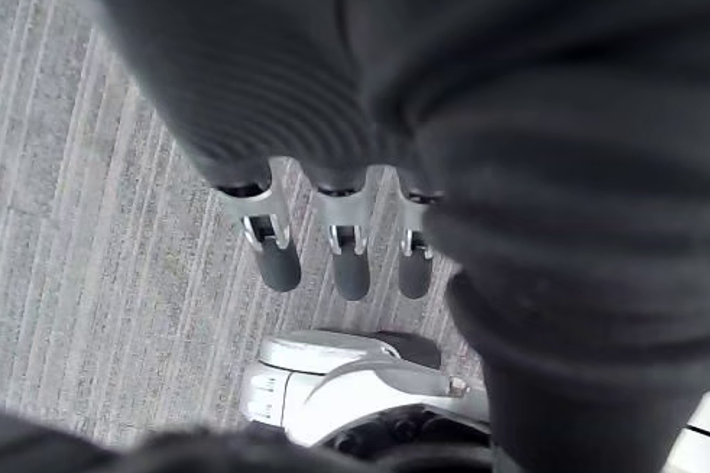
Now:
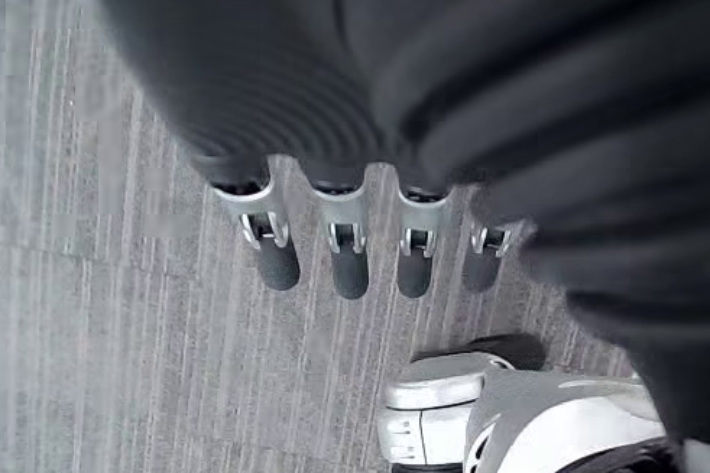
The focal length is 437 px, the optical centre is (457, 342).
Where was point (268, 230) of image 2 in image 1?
on the gripper
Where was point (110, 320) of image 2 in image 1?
out of view
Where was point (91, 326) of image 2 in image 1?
out of view
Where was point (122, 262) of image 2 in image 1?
out of view
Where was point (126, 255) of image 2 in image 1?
out of view
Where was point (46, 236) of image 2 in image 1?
out of view
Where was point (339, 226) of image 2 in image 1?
on the gripper
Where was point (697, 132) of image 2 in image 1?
on the gripper
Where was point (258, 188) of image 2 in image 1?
on the gripper
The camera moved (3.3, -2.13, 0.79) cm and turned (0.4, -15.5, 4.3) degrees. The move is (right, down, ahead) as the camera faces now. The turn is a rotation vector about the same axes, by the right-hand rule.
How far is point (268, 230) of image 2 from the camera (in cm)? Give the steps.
Same point in image 1: it moves with the camera, so can't triangulate
Estimated depth ≈ 15.1 cm
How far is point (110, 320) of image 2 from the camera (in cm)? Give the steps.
Same point in image 1: out of view, so can't triangulate
Estimated depth ≈ 61.2 cm
